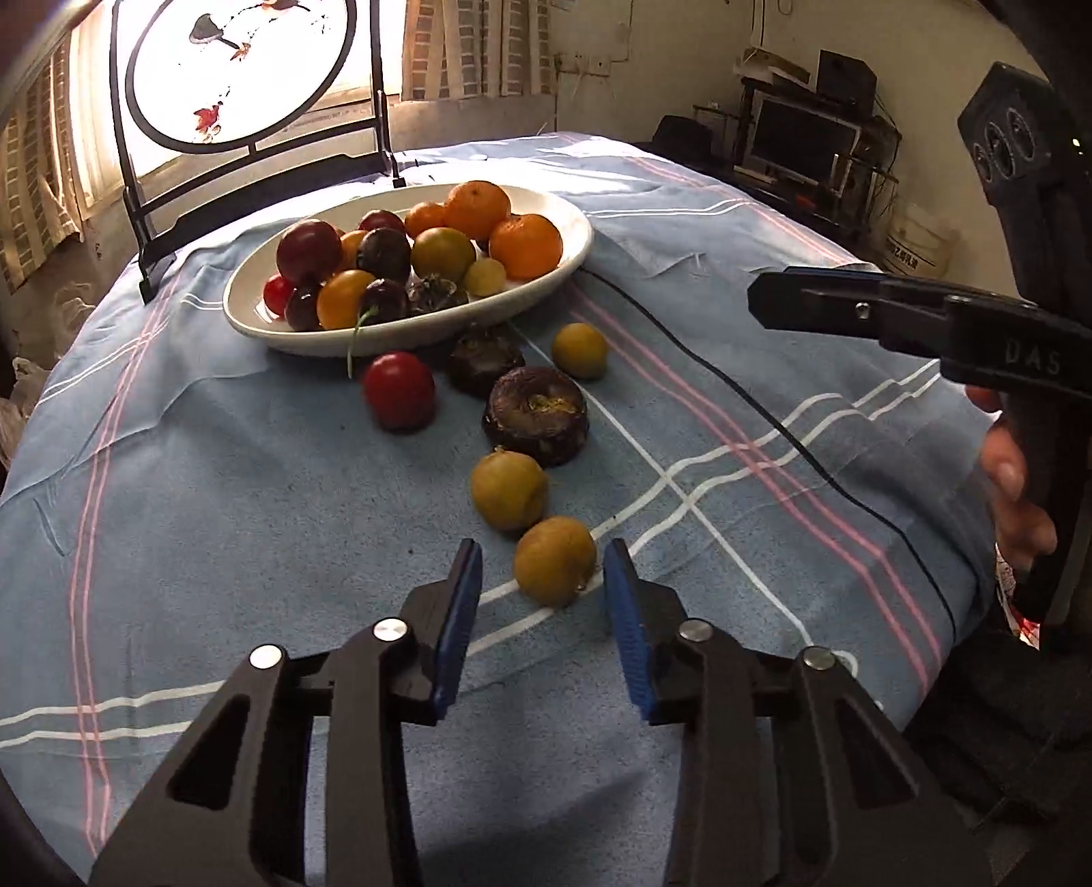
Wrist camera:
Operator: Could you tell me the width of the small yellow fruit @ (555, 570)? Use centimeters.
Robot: approximately 2.4 cm
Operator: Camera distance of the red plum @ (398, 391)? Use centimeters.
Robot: approximately 15.8 cm
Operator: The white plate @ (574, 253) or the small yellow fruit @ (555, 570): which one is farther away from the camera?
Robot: the white plate
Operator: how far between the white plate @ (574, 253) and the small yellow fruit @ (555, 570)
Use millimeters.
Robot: approximately 183 mm
